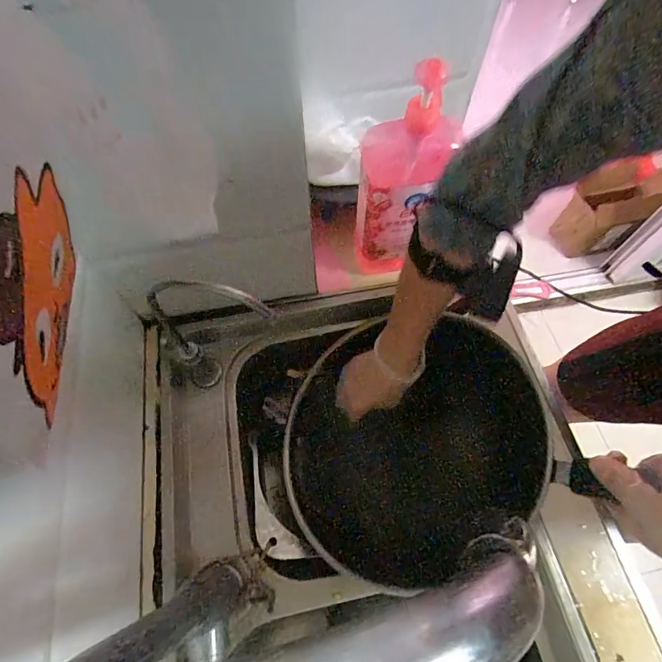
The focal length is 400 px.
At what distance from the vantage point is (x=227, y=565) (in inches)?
17.93

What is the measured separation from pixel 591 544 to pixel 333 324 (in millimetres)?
410

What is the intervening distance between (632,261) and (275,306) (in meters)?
1.501

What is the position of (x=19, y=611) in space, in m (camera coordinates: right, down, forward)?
(-0.207, 0.186, 0.269)

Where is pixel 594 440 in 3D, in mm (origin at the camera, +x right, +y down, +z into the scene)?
(465, 191, 709)

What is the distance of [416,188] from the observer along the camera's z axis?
17.86 inches

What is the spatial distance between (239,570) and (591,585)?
15.19 inches

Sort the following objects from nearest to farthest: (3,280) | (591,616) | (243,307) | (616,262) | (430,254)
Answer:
(3,280) < (430,254) < (591,616) < (243,307) < (616,262)

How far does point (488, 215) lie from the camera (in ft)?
1.121

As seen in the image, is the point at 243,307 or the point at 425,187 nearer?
the point at 425,187

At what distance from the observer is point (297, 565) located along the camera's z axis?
0.473 metres

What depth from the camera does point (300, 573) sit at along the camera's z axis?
1.538ft

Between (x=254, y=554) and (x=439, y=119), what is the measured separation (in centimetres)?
52.1

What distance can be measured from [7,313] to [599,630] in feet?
1.894

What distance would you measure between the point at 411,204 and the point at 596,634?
0.498 metres

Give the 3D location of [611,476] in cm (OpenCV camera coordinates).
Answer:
(22.5, 11.6, 32.3)

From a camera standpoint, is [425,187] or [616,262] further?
[616,262]

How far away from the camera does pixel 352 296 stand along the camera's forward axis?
58.6cm

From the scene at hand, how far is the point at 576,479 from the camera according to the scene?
35.5 centimetres

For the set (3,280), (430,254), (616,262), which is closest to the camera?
(3,280)

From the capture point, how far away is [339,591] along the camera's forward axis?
45.8 centimetres

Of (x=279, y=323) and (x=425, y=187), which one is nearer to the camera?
(x=425, y=187)

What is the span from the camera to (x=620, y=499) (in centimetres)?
31.3
